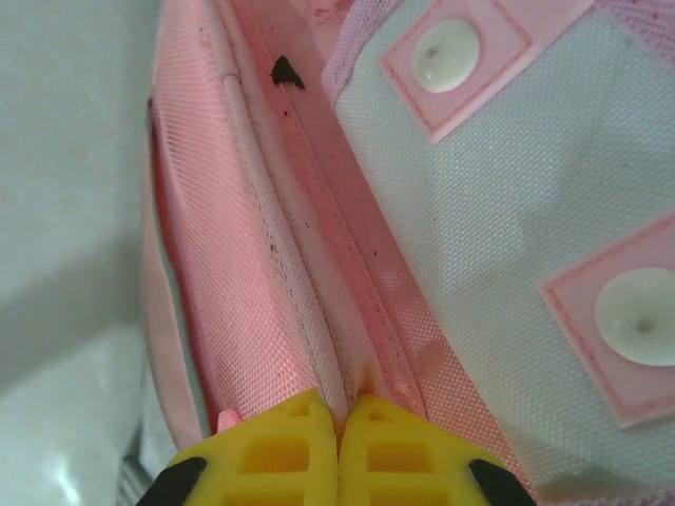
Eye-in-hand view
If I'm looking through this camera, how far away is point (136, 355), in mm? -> 616 mm
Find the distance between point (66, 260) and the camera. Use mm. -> 539 mm
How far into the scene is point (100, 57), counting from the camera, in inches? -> 21.2 in
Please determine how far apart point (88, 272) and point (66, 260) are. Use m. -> 0.030 m
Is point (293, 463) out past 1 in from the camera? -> yes
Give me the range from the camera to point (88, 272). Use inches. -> 22.0 in
